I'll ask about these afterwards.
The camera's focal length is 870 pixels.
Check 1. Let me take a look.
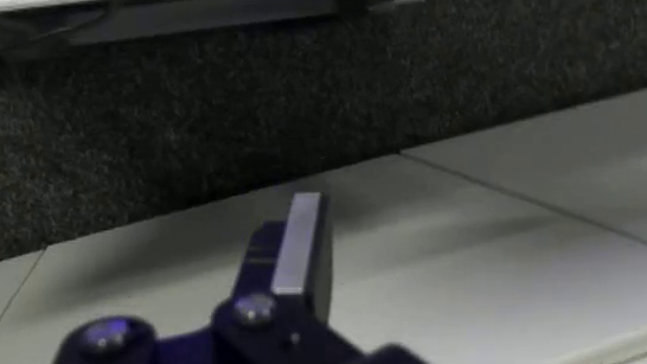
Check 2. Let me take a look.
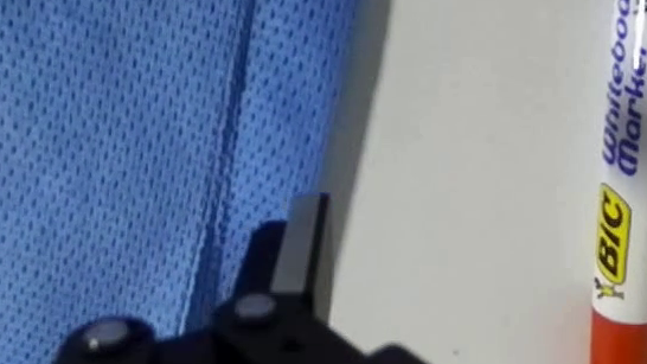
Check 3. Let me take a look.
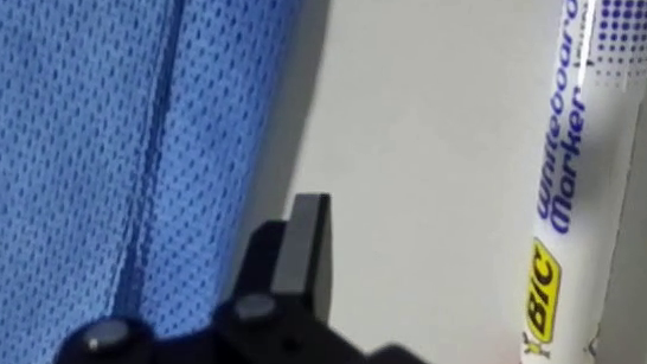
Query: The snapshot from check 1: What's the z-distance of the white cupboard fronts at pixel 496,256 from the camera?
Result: 0.66 m or so.
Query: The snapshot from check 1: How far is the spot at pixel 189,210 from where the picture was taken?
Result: It's 1.33 m away.
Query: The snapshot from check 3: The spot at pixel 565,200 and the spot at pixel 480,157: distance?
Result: My estimate is 0.03 m.
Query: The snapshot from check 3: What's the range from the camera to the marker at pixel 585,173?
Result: Around 0.18 m.
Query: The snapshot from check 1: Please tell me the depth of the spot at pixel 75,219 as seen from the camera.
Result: About 1.37 m from the camera.
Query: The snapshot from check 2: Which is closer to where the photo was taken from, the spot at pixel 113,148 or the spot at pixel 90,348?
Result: Closer: the spot at pixel 90,348
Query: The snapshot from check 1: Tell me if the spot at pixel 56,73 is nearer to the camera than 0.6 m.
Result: no
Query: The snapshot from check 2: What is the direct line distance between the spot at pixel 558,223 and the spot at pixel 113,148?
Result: They're about 0.12 m apart.
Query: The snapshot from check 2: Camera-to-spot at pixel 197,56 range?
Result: Roughly 0.22 m from the viewpoint.
